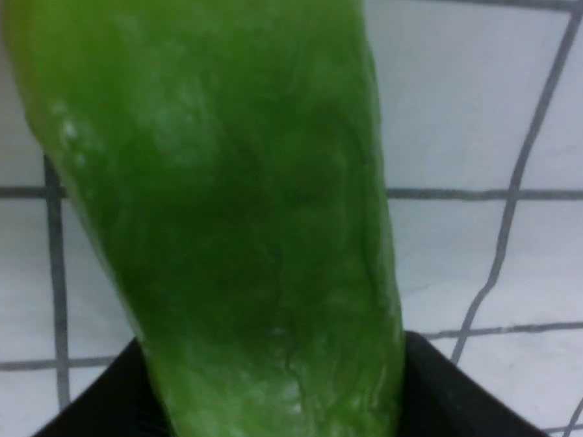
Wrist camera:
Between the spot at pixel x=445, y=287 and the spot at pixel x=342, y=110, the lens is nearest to the spot at pixel x=342, y=110.
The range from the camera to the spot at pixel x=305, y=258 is 8.0 centimeters.
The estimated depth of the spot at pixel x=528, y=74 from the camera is 12.4 centimeters.
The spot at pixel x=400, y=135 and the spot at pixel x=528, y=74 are 2.9 centimeters apart.
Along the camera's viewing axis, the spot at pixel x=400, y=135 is 12.2 centimeters out.
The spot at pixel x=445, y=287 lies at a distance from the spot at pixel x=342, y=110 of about 8.1 centimeters.
